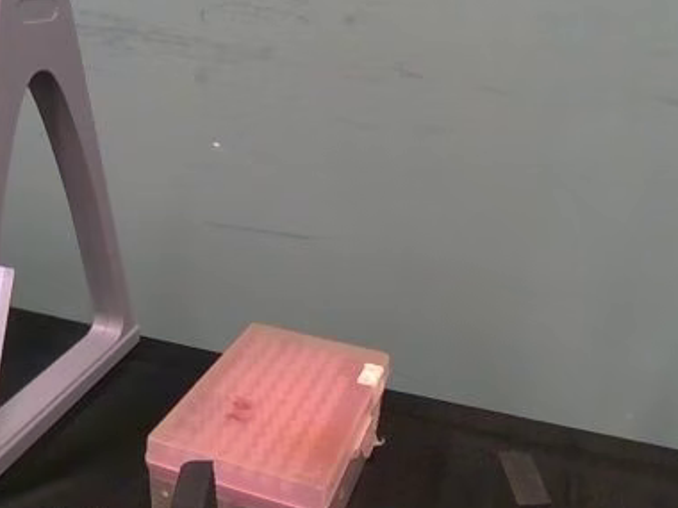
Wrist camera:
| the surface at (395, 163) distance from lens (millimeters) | 675 |
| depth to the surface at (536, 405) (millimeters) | 739 |
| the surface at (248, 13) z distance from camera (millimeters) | 652 |
